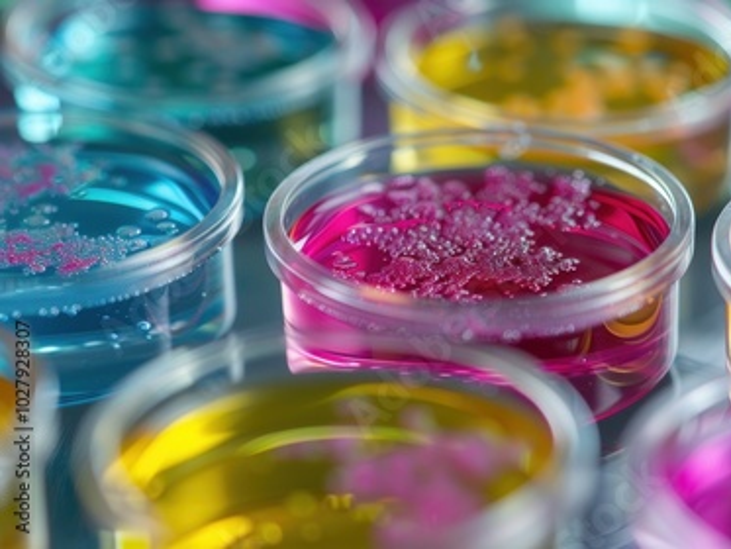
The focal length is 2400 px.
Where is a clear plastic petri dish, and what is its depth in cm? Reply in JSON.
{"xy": [488, 251], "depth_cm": 32.7}
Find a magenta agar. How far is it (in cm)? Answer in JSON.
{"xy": [498, 263], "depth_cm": 32.4}
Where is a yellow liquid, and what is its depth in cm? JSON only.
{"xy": [581, 89], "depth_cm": 38.0}
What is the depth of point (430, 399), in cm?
29.7
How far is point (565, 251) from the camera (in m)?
0.329
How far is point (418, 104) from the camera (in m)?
0.364
